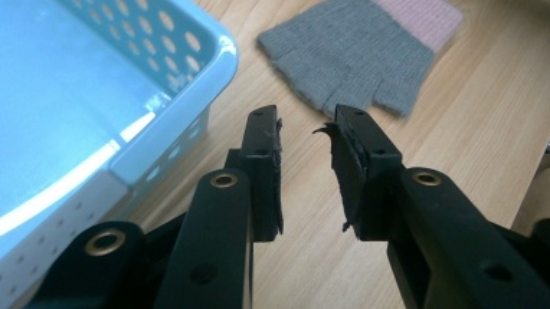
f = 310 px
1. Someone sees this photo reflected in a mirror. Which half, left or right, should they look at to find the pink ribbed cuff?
Left.
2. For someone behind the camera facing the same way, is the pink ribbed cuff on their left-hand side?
No.
